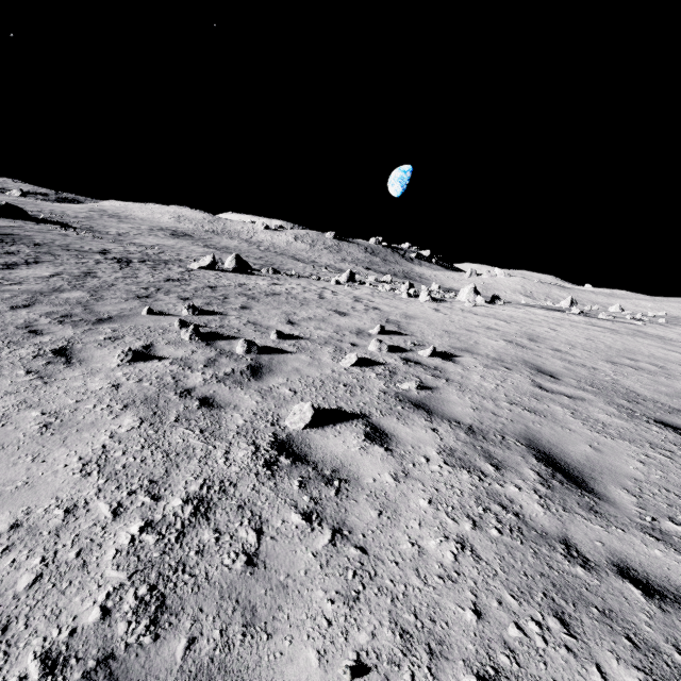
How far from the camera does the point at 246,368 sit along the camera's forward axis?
532 cm

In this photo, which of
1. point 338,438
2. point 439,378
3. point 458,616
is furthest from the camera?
point 439,378

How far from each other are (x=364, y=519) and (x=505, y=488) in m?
1.46

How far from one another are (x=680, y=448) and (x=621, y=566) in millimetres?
3182

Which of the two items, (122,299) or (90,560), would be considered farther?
(122,299)

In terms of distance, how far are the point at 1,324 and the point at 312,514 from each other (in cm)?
689

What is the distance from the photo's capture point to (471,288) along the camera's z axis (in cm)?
2098

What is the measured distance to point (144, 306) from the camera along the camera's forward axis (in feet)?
29.2

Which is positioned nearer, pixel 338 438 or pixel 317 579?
pixel 317 579

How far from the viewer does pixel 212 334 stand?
23.1ft

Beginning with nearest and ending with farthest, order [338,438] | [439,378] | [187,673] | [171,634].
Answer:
1. [187,673]
2. [171,634]
3. [338,438]
4. [439,378]

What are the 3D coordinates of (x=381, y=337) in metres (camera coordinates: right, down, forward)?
(1.04, -0.07, 8.65)

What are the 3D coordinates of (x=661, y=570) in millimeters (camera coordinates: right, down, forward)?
(2297, 1649, 2438)

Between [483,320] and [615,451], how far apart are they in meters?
9.64

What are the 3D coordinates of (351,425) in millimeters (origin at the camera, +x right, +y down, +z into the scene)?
(130, 983, 3957)

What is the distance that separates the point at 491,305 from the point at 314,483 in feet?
61.0

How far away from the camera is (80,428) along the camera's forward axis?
3.21 metres

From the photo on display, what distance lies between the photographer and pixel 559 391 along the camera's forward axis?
611 centimetres

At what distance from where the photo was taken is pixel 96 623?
166cm

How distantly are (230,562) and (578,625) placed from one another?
6.76ft

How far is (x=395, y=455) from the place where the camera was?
11.3 feet

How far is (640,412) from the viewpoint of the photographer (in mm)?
5574
